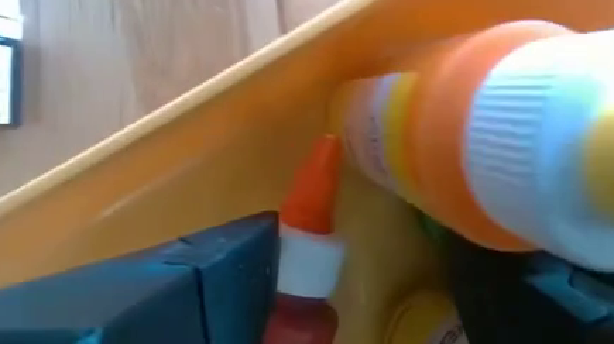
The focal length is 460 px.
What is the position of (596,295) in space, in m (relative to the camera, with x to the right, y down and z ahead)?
(0.042, 0.018, 0.065)

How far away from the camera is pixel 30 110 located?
0.394ft

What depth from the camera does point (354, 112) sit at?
0.094 meters

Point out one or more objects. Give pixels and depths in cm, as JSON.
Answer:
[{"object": "bowl", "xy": [148, 182], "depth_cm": 12.2}, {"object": "orange-capped bottle", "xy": [305, 253], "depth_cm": 10.2}]

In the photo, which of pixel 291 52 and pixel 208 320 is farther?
pixel 291 52

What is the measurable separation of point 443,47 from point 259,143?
0.061 metres

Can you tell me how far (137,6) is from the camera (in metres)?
0.119

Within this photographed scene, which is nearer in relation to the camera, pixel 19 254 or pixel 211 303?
pixel 211 303

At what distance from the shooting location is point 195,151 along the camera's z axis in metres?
0.122

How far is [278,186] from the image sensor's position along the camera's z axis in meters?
0.124

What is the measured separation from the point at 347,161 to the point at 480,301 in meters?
0.045

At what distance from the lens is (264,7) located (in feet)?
0.402

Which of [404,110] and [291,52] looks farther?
[291,52]

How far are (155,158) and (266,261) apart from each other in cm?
4.7

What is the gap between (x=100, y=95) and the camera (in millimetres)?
121

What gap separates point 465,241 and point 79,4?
0.109 m

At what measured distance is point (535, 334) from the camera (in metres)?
0.068

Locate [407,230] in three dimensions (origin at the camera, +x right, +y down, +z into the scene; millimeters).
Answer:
(28, 16, 126)
